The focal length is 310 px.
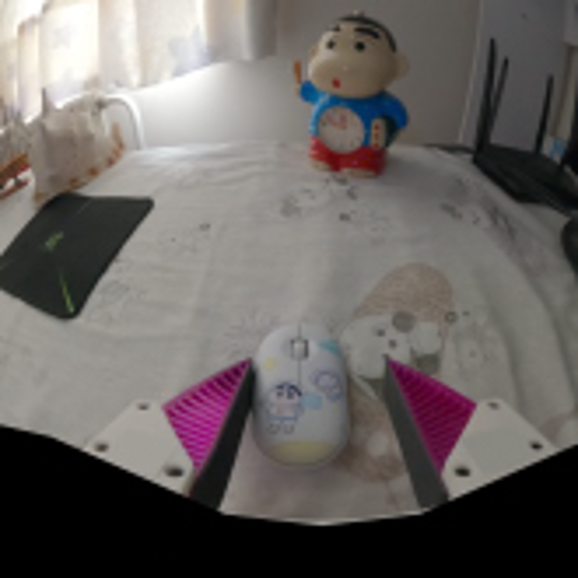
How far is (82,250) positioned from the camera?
11.99 inches

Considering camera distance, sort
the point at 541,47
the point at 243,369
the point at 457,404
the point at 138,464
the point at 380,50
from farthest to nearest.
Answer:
the point at 541,47 > the point at 380,50 > the point at 243,369 > the point at 457,404 > the point at 138,464

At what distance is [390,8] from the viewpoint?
42.2cm

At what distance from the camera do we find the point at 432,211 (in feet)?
1.105

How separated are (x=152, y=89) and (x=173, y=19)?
26.0 centimetres

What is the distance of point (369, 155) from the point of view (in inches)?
14.67

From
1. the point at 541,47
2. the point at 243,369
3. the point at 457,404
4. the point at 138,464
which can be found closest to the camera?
the point at 138,464

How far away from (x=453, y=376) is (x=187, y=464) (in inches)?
7.80

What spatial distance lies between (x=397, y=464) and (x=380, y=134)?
35.8cm

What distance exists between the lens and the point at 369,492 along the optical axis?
153 mm

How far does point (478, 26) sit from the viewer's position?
0.377 meters

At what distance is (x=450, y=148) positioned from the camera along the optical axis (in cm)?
43.8

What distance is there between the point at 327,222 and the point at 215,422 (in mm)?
262

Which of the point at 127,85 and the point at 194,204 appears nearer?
the point at 194,204

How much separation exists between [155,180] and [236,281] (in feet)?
0.829

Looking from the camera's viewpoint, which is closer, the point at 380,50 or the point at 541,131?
the point at 380,50

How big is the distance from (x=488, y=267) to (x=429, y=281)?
7.9 centimetres

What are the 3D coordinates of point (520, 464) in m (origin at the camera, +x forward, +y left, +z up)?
(0.056, -0.063, -0.055)

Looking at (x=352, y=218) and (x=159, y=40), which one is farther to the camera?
(x=159, y=40)

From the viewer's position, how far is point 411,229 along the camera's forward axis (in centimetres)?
31.5

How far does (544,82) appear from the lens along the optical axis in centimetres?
40.5

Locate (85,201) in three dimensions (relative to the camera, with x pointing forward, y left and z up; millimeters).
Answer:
(376, 316, 118)

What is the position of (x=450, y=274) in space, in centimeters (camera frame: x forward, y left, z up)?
(26.8, -15.5, 1.0)
